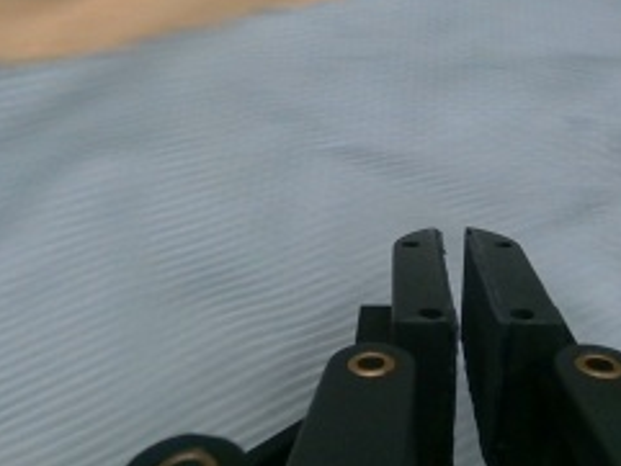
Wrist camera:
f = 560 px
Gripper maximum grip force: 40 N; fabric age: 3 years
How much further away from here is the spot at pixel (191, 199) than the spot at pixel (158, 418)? 1.1 in
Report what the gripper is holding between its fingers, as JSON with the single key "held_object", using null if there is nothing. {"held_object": null}
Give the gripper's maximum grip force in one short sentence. The gripper's maximum grip force is 40 N.
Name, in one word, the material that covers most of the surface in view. Fabric
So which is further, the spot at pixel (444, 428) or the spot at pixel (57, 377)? the spot at pixel (57, 377)
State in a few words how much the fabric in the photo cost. Can't tell from the photo.
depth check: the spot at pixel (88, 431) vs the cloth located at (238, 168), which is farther the cloth located at (238, 168)
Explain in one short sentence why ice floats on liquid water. Ice floats because it is less dense than liquid water.
